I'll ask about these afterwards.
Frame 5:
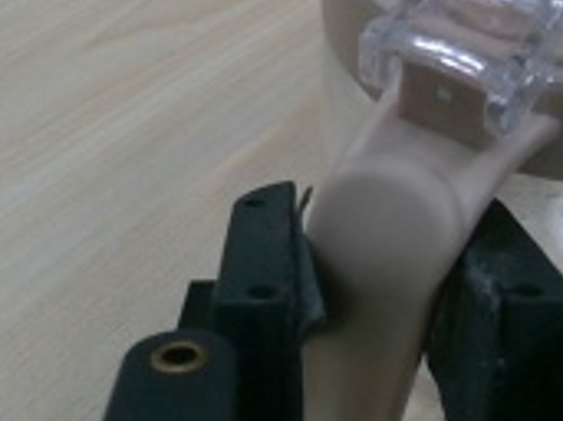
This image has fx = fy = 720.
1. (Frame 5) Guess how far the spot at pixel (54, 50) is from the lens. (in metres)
Approximately 0.237m.
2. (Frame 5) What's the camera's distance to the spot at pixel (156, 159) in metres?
Approximately 0.205m.
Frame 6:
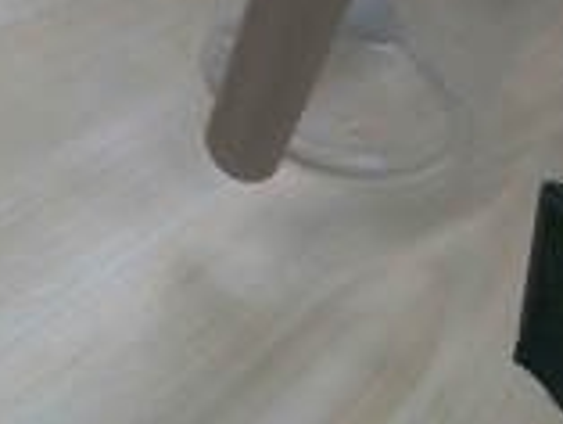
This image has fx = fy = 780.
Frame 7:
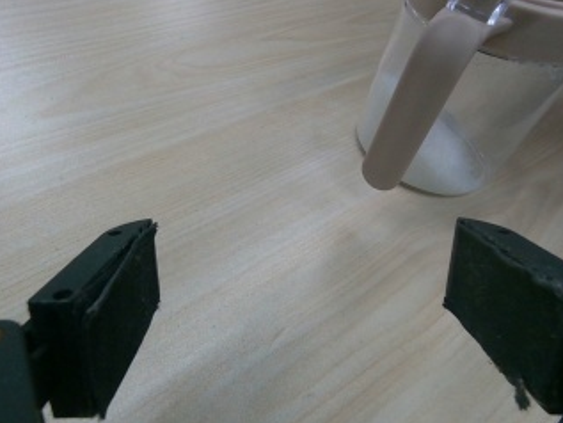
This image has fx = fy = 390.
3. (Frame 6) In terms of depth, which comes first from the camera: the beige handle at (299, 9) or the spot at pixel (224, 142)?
The beige handle at (299, 9).
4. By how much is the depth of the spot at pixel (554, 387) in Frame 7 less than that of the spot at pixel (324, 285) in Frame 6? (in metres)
0.118m.
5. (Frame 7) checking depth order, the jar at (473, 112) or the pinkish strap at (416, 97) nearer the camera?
The pinkish strap.
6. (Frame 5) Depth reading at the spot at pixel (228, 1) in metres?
Approximately 0.251m.
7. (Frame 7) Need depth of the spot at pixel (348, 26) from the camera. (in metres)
Approximately 0.316m.
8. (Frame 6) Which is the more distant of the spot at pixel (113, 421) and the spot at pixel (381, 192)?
The spot at pixel (381, 192).
